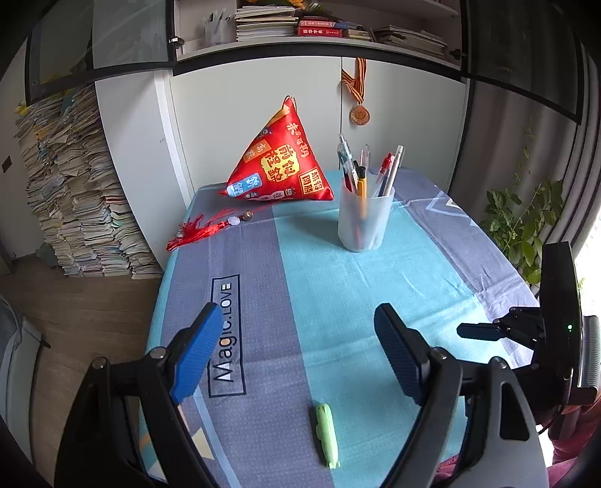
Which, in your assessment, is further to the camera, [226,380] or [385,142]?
[385,142]

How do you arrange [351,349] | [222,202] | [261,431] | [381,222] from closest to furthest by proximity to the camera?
[261,431] → [351,349] → [381,222] → [222,202]

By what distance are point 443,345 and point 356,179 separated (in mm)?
225

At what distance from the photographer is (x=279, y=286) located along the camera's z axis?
0.293 m

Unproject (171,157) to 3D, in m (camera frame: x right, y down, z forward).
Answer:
(-0.404, -0.271, 0.597)

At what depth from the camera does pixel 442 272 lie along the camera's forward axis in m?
0.297

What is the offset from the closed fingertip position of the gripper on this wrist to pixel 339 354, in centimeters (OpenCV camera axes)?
(3.9, 8.0, 8.9)

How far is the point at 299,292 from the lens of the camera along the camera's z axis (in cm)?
28.4

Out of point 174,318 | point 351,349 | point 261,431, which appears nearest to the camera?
point 261,431

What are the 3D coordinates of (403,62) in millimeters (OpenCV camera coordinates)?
(339, -612, 533)

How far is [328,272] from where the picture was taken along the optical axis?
309 millimetres

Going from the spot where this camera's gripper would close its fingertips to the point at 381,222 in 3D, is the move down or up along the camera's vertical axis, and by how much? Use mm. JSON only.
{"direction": "up", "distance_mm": 66}

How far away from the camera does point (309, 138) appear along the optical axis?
68.8 centimetres

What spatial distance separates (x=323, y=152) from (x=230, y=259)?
546 millimetres

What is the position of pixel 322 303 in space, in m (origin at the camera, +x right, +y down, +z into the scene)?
(0.025, 0.070, 0.272)

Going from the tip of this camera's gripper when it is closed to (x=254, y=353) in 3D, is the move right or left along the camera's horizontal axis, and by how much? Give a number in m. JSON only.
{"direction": "left", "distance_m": 0.050}

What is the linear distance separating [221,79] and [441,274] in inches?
28.45

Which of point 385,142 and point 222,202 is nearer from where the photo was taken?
point 222,202

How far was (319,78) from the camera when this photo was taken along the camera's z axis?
1.829 feet

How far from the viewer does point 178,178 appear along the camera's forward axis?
2.124ft

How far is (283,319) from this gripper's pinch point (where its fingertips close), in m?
0.137

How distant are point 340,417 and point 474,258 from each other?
1.077 feet

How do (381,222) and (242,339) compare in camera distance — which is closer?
(242,339)

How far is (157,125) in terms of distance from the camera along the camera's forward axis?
511 millimetres

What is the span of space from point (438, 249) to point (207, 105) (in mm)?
705

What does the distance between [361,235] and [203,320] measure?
0.259 m

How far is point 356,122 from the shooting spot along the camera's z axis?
65.2 centimetres
